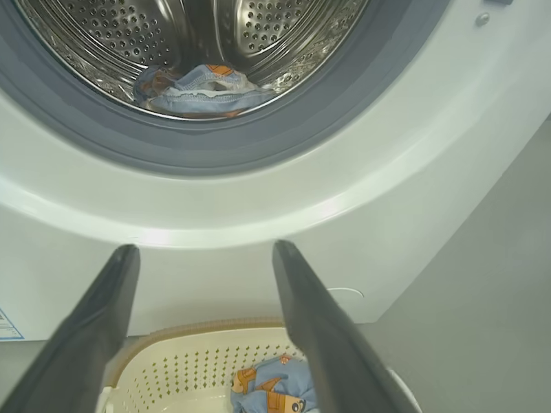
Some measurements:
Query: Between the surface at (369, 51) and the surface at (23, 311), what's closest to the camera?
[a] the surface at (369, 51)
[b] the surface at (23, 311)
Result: [a] the surface at (369, 51)
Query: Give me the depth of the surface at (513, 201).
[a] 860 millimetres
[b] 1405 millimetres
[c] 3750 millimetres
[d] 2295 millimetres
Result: [a] 860 millimetres
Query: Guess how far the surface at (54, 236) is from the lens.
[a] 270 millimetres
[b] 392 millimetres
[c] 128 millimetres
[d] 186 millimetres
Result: [a] 270 millimetres
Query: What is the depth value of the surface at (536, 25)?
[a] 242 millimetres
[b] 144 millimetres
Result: [a] 242 millimetres
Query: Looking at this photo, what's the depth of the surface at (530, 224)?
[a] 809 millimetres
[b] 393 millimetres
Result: [a] 809 millimetres
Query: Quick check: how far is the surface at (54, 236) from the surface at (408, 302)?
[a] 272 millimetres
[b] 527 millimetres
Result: [b] 527 millimetres
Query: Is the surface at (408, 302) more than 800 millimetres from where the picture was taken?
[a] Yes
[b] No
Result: [b] No
